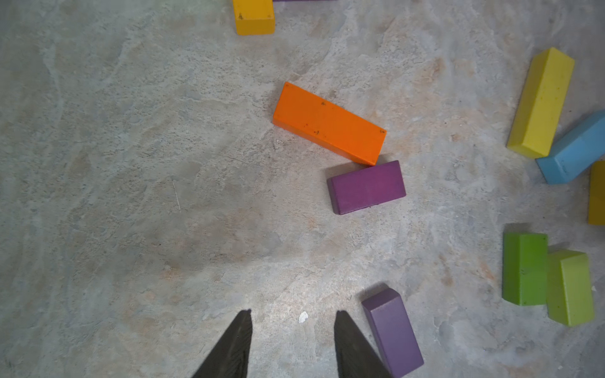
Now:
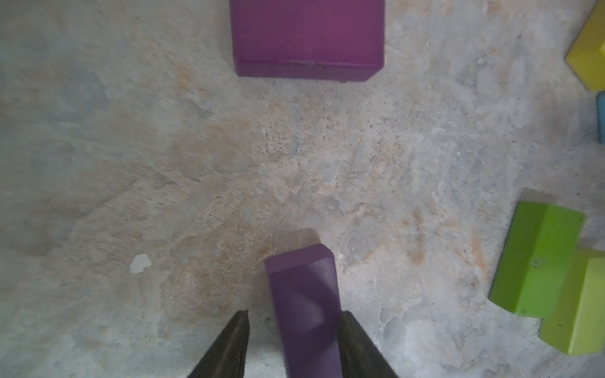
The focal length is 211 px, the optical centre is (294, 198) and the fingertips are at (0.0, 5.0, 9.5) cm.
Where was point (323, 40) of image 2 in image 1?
[375, 192]
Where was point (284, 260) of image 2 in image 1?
[373, 300]
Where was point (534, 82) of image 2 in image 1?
[491, 165]
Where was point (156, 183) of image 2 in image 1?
[306, 274]
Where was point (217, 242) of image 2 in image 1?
[337, 297]
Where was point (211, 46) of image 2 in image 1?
[321, 204]
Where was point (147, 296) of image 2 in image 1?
[308, 334]
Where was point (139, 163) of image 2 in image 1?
[297, 267]
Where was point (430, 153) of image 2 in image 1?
[440, 221]
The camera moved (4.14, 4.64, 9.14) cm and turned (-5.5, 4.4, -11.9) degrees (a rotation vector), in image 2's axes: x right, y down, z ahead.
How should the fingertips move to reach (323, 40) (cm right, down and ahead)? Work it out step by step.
Same point in image 1: (375, 192)
Lens distortion: small
With the camera's turn undone = (375, 192) rotated by (5.5, -4.4, 11.9) degrees = (359, 187)
Disparity in y = 187 − 40 = 147 px
Pixels from centre = 187 − 198 = -11 px
Depth = (focal length × move down − pixels from centre × move ahead) ÷ disparity = (211 × 4.64 − (-11) × 9.14) ÷ 147 = (979.04 − (-100.54)) ÷ 147 = 1079.58 ÷ 147 = 7.3 cm
Right of the camera ≈ 1.0 cm
Down from the camera ≈ -5.2 cm
Offset = (right, down, depth) − fingertips = (1.0, -5.2, 7.3) − (0.0, 5.0, 9.5) = (1.0, -10.2, -2.2) cm
Between the fingers? no
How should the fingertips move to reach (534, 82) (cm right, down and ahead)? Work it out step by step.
Same point in image 1: (491, 165)
Lens distortion: small
With the camera's turn undone = (491, 165) rotated by (5.5, -4.4, 11.9) degrees = (469, 185)
Disparity in y = 185 − 82 = 103 px
Pixels from centre = 185 − 198 = -13 px
Depth = (focal length × move down − pixels from centre × move ahead) ÷ disparity = (211 × 4.64 − (-13) × 9.14) ÷ 103 = (979.04 − (-118.82)) ÷ 103 = 1097.86 ÷ 103 = 10.7 cm
Right of the camera ≈ 12.2 cm
Down from the camera ≈ -5.5 cm
Offset = (right, down, depth) − fingertips = (12.2, -5.5, 10.7) − (0.0, 5.0, 9.5) = (12.2, -10.5, 1.2) cm
Between the fingers? no
